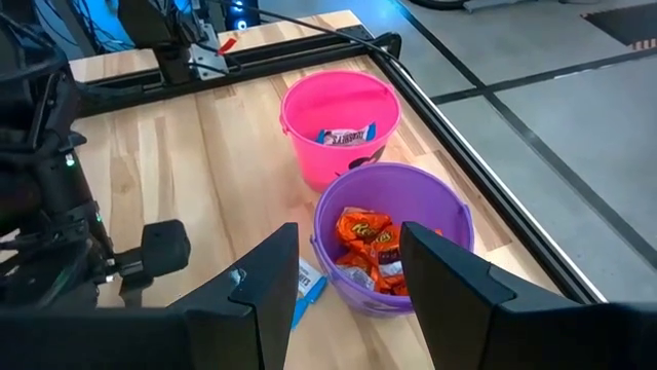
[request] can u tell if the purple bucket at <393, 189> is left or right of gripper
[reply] Right.
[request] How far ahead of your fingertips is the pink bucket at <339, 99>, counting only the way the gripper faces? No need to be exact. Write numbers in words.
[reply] Forty centimetres.
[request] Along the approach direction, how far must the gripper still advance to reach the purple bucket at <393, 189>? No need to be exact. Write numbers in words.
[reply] Twenty-five centimetres.
